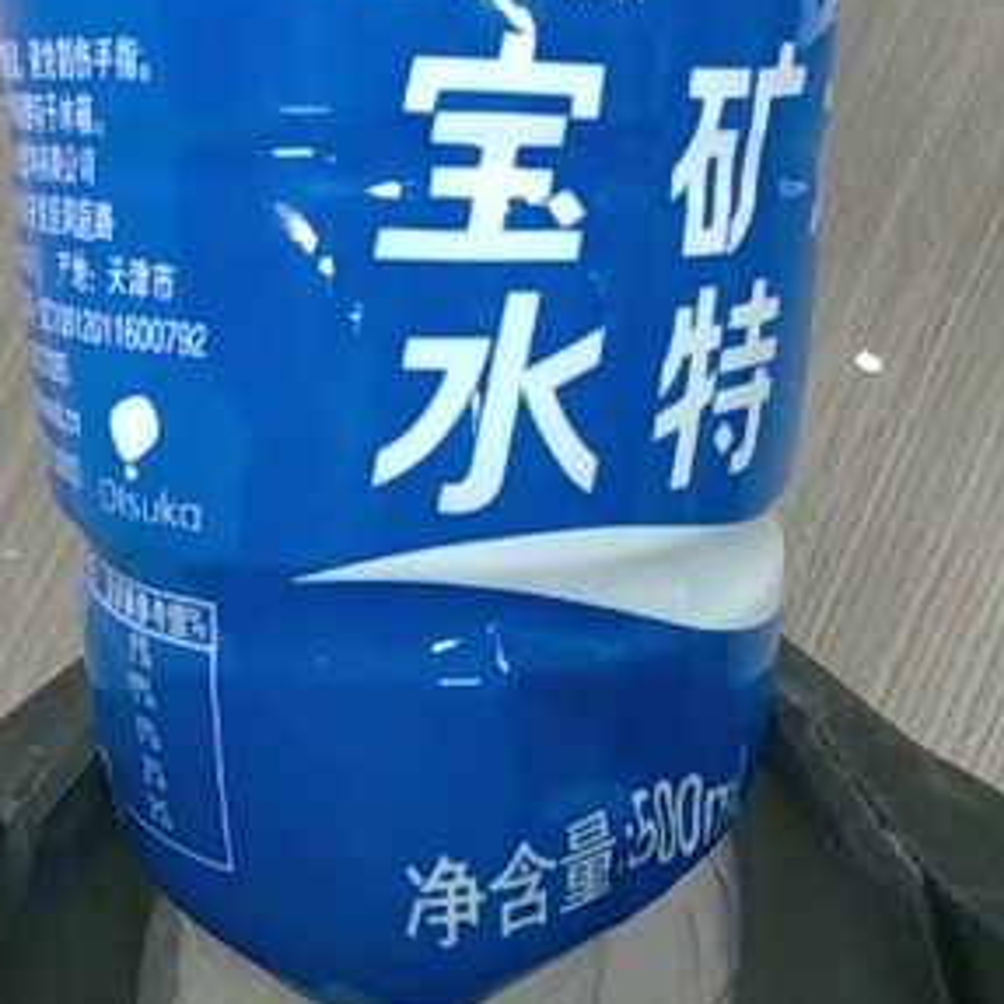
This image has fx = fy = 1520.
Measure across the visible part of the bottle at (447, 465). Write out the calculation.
Real size ≈ 4.9 cm
Edges: (47, 465), (788, 465)
Size in pixels = 788 - 47 = 741 px
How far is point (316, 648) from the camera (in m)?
0.09
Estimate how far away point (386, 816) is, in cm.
9.1
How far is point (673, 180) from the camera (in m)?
0.09
